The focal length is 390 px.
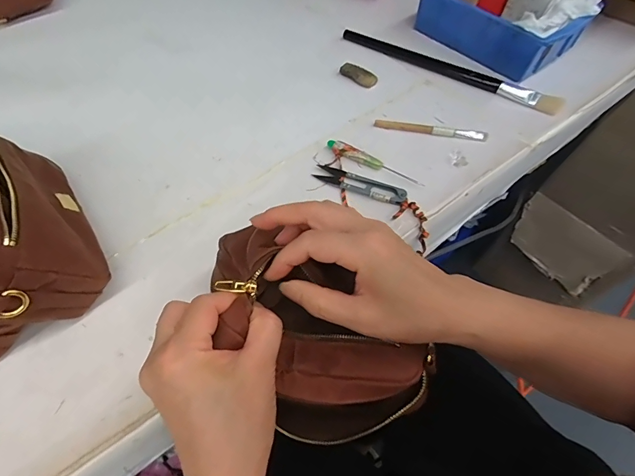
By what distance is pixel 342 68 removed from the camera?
545 mm

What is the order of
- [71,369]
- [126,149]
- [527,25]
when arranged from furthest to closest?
[527,25]
[126,149]
[71,369]

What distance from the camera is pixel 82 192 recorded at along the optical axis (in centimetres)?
41.0

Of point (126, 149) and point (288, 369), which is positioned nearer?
point (288, 369)

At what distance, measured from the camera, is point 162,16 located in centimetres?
62.8

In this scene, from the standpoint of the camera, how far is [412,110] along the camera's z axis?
1.691ft

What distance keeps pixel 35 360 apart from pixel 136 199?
184 mm

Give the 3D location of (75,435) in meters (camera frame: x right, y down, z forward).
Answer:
(-0.187, 0.153, 0.283)

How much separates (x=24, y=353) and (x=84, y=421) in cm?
8.7

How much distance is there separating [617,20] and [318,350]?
713 mm

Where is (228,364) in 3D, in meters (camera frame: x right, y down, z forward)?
(-0.052, 0.073, 0.222)

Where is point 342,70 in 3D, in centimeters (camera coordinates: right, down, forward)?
(3.2, -23.2, 54.7)

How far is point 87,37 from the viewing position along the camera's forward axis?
0.58 m

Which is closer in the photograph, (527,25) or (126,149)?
(126,149)

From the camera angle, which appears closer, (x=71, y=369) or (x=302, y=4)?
(x=71, y=369)

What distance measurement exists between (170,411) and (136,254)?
0.681 ft

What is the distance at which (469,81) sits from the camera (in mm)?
543

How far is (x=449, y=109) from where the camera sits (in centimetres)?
51.4

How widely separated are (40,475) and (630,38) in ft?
3.01

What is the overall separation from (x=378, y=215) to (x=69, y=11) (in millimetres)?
623

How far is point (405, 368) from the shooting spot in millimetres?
285

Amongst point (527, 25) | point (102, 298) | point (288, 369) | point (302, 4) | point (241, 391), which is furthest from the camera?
point (302, 4)

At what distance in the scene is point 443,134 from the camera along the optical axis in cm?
48.5
